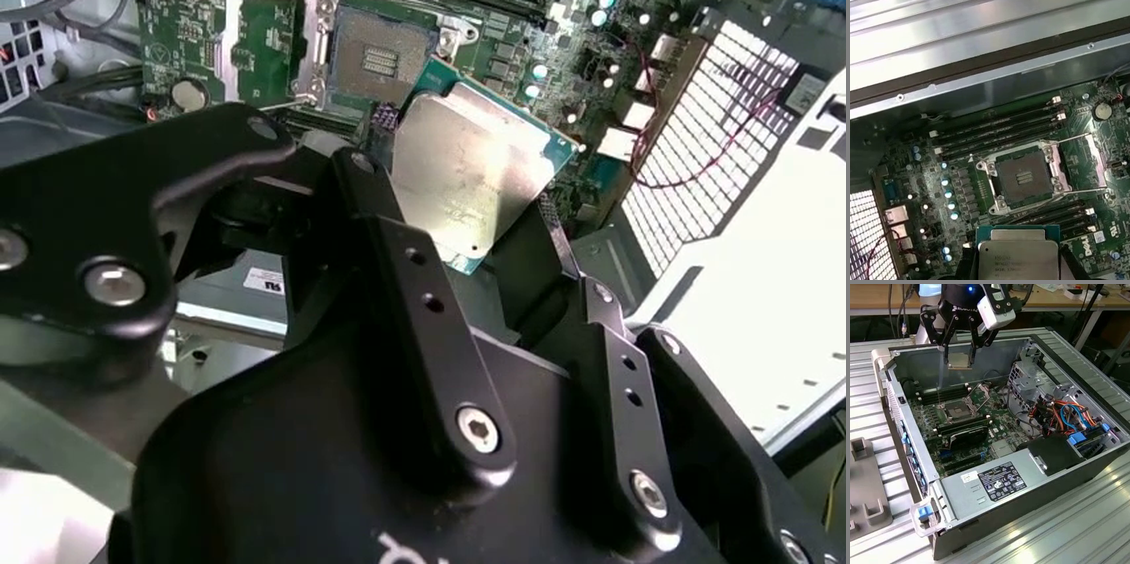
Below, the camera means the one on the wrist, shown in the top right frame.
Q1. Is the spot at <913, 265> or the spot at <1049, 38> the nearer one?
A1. spot at <1049, 38>

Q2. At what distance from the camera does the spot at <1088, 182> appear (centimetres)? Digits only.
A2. 34

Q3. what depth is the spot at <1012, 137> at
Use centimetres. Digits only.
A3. 35

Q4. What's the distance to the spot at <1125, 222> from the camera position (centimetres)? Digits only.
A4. 34

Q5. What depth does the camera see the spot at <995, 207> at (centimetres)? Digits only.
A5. 34

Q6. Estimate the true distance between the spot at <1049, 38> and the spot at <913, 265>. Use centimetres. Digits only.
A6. 28

